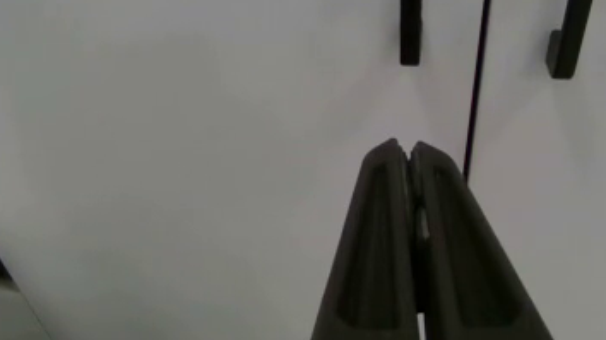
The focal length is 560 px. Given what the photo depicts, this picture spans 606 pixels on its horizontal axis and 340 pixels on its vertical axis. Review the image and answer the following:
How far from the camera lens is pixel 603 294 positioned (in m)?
0.41

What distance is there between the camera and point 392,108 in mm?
334

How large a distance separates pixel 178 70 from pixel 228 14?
5.2 cm

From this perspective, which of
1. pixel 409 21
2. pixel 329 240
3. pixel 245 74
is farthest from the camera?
pixel 329 240

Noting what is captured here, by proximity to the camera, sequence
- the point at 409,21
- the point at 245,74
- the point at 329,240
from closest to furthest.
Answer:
1. the point at 409,21
2. the point at 245,74
3. the point at 329,240

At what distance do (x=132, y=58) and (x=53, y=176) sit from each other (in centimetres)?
13.2

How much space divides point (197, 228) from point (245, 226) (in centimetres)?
3.8

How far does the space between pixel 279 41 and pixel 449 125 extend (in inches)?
4.46

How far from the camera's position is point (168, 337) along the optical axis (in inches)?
21.03

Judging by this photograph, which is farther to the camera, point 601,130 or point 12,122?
point 12,122

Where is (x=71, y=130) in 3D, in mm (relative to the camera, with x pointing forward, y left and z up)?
(390, 154, 26)

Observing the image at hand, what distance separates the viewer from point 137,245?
0.46 meters

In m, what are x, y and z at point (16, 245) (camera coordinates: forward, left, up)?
(0.484, 0.235, -0.063)

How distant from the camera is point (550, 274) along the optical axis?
40.1 centimetres

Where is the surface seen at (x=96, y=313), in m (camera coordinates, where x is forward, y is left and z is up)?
(0.529, 0.188, -0.133)

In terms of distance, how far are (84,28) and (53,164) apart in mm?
122

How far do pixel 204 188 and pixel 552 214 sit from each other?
0.24 m

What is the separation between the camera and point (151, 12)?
1.058 feet

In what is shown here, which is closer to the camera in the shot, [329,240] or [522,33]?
[522,33]

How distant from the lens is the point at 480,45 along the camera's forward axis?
0.996 feet

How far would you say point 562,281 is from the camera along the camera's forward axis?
40.4 centimetres

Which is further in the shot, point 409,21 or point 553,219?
point 553,219

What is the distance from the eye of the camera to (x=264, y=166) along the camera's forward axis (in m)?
0.38
